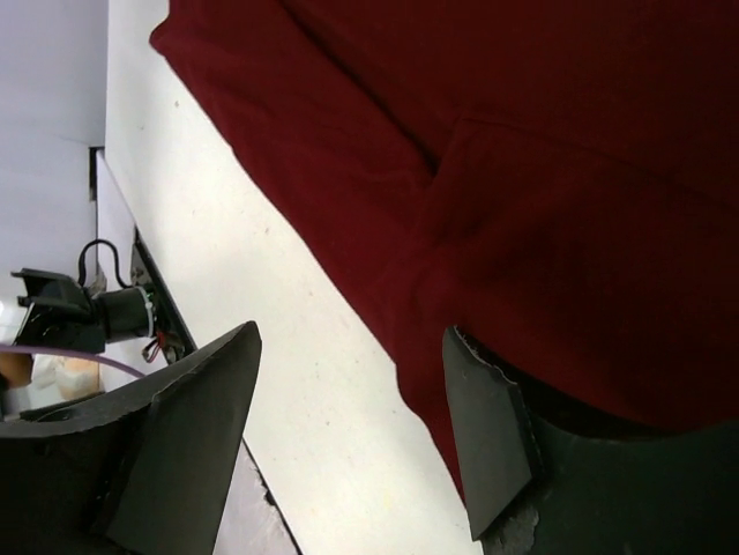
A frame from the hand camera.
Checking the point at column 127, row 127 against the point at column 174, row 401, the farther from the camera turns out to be the point at column 127, row 127.
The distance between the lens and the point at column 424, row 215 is 20.7 cm.
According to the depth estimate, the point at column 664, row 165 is 13.6 cm from the camera.
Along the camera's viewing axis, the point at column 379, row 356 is 25.5 cm out.
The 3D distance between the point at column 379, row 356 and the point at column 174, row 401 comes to 17.7 cm.
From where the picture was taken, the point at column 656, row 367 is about 14.7 cm away.
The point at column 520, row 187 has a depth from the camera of 17.2 cm.
